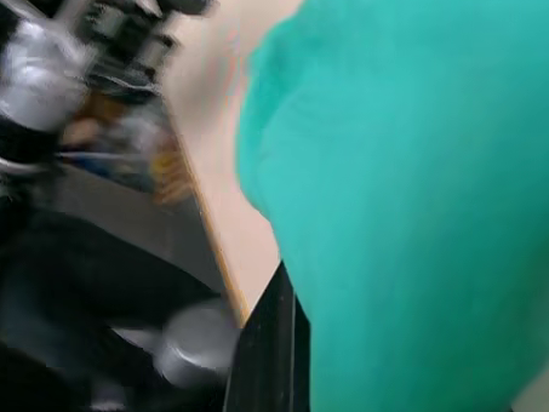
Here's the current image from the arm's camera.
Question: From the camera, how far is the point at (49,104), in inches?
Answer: 15.5

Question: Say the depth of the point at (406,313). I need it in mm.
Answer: 72

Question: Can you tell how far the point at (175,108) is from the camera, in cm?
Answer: 44.5

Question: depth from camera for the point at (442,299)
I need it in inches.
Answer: 2.9

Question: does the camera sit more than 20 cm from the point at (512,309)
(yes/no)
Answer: No

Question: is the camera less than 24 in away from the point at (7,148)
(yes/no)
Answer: Yes

